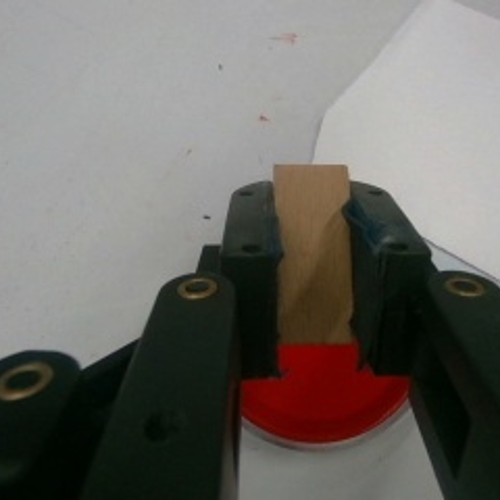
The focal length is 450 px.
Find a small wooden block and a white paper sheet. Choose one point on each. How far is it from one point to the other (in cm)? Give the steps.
Small wooden block: pixel (311, 186), depth ≈ 10.0 cm
White paper sheet: pixel (484, 115), depth ≈ 18.7 cm
Offset across the image ≈ 8.8 cm
Depth offset = 18.7 - 10.0 = 8.7 cm
Distance = √(offset across the image² + depth offset²) = √(8.8² + 8.7²) = 12.4 cm
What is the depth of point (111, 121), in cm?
19.2
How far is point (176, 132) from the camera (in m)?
0.19
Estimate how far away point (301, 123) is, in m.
0.19
